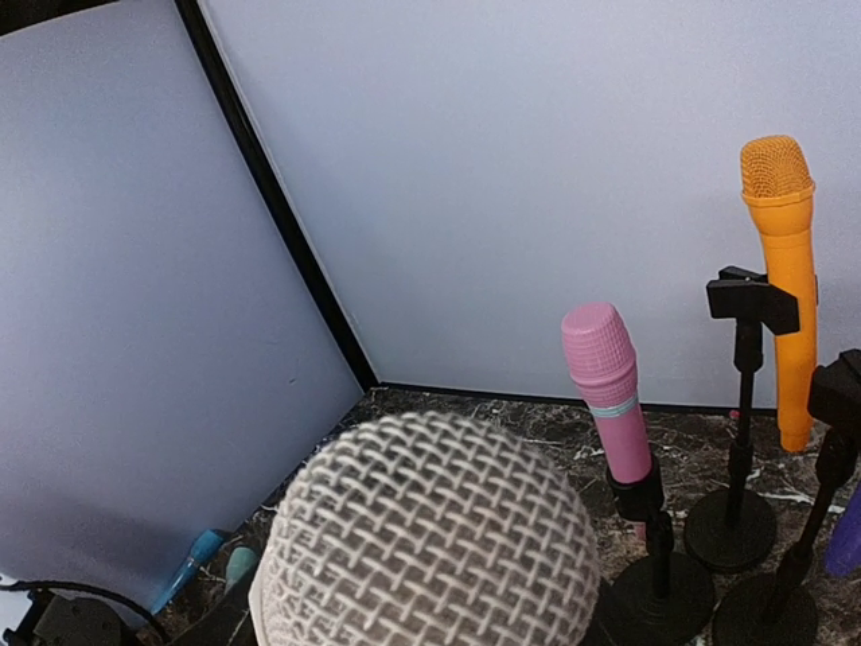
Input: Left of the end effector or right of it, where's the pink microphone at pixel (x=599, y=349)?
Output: right
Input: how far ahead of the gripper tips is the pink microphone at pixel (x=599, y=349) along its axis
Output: 0.164 meters
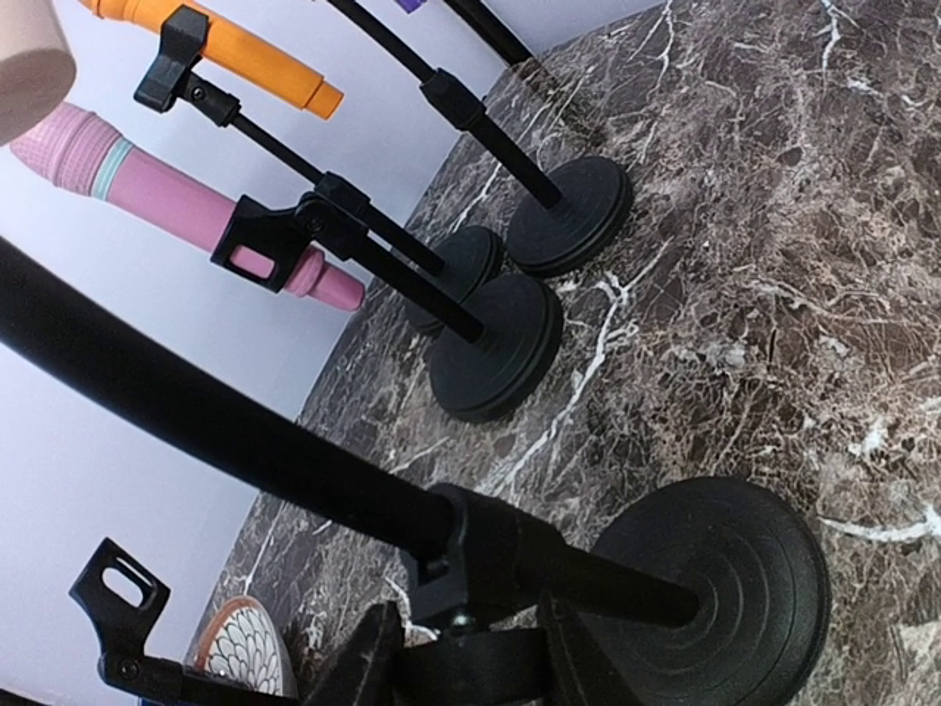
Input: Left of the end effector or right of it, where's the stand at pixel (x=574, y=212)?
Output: right
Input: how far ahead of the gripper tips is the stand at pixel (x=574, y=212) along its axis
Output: 0.282 meters
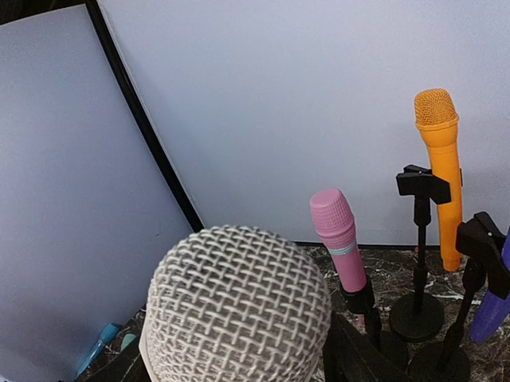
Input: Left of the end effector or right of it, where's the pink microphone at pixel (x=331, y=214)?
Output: right
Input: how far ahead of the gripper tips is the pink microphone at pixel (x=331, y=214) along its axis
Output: 0.169 meters
